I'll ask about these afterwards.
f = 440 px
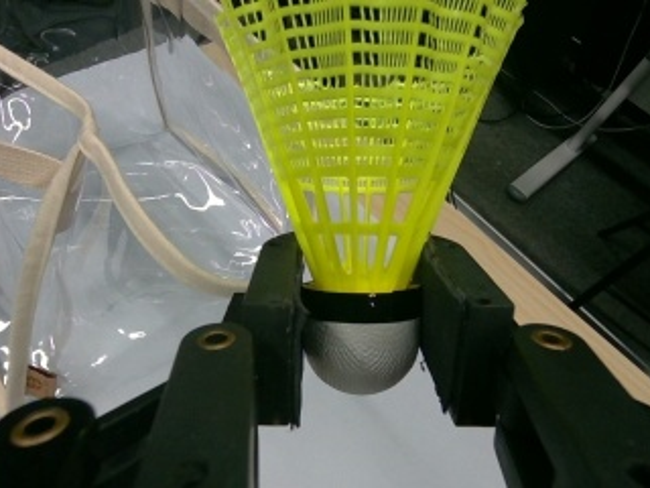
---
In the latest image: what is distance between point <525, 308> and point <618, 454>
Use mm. about 419 millimetres
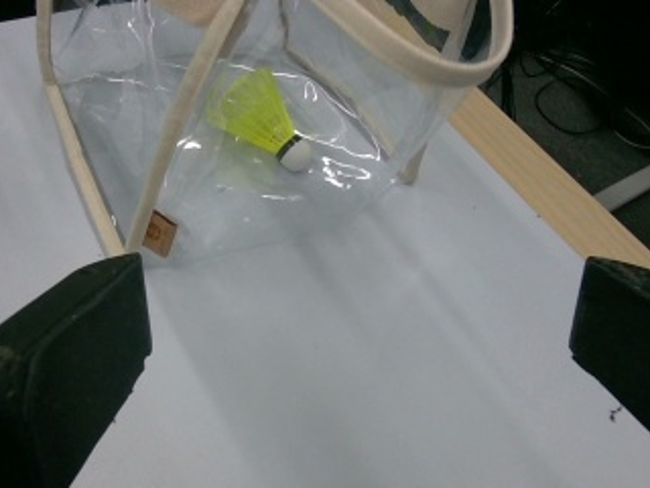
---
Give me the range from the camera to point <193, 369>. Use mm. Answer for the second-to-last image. about 62 millimetres
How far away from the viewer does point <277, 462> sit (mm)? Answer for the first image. about 302 millimetres
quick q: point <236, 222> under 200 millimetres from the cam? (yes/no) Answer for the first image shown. no
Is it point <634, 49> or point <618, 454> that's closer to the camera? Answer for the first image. point <618, 454>
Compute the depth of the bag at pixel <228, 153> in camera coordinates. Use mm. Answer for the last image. about 365 millimetres
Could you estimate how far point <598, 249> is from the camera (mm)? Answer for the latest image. about 408 millimetres
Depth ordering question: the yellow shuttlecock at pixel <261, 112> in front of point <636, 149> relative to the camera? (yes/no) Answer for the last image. yes
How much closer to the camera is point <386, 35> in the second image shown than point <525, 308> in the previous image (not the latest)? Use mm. 283 millimetres
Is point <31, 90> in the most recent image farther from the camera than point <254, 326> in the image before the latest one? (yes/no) yes
